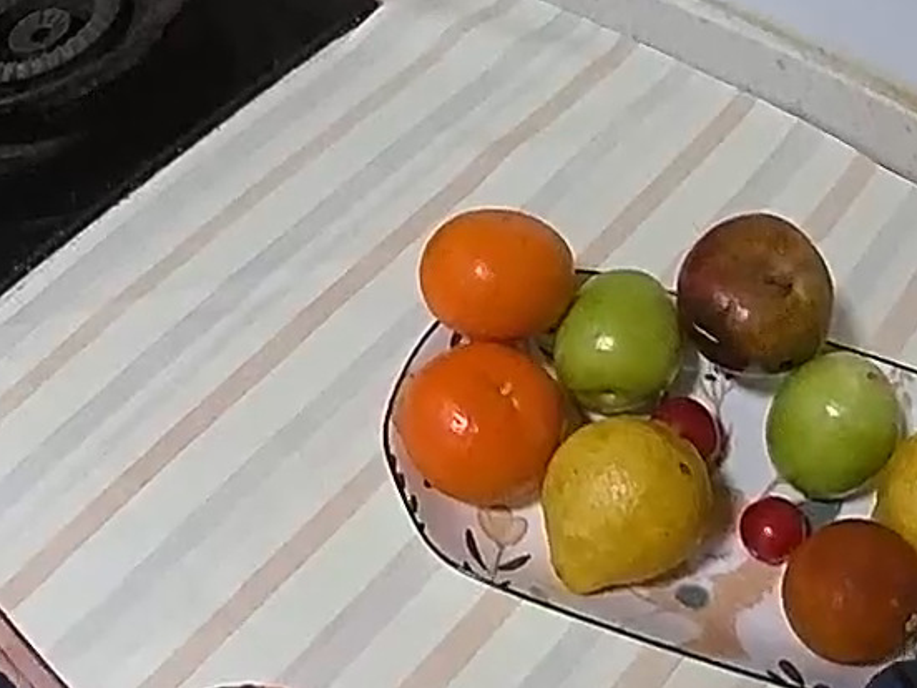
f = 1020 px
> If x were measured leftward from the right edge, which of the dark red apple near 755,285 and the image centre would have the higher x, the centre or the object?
The centre
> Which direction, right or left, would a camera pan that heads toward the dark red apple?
Right
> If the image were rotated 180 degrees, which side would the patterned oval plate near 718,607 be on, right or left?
Left
